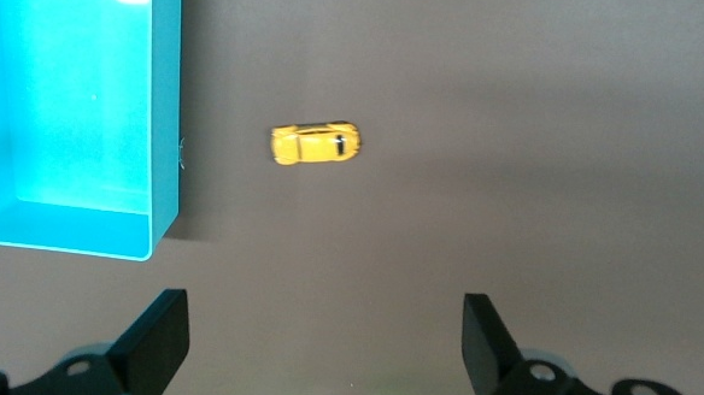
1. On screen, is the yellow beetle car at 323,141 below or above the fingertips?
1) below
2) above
2
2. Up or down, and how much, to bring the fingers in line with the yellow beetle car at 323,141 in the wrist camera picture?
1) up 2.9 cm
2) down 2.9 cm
1
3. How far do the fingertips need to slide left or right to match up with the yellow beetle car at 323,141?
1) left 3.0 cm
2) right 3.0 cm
1
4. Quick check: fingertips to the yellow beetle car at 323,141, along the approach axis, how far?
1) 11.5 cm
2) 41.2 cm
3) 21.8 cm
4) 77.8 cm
2
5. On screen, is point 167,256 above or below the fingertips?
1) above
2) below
1
